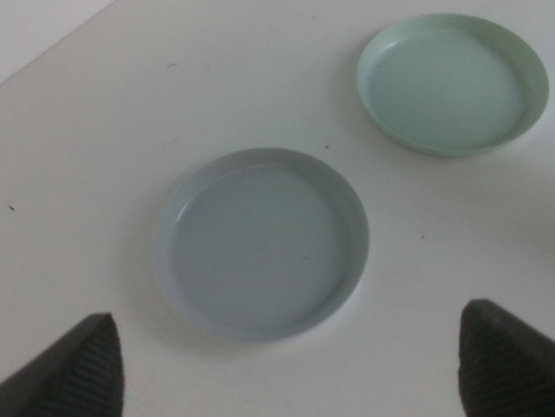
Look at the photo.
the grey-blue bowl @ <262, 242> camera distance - 19.7 inches
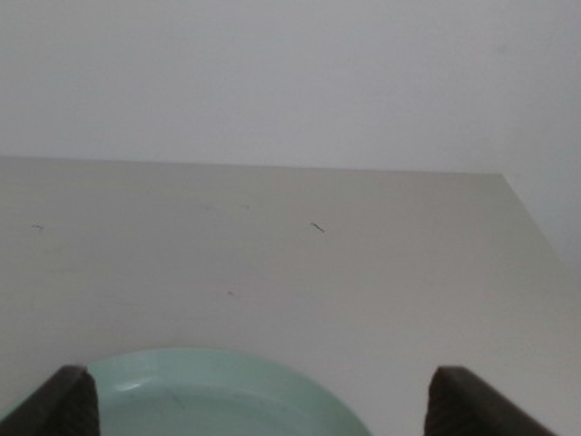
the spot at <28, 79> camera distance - 24.5 inches
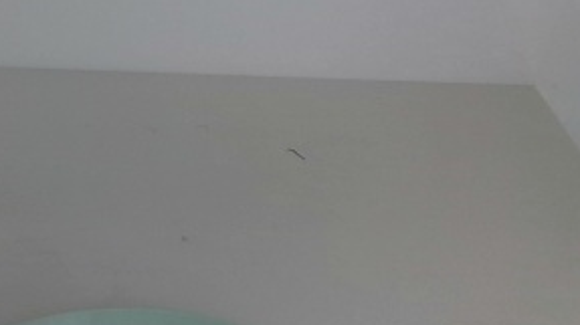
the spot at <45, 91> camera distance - 24.4 inches
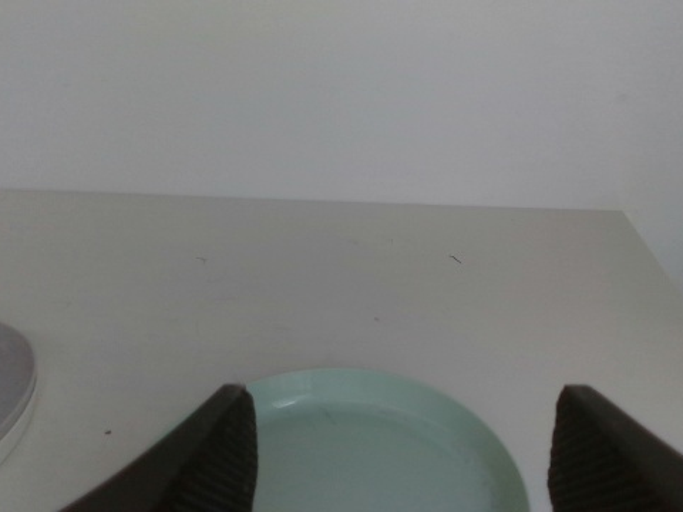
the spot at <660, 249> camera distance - 25.9 inches
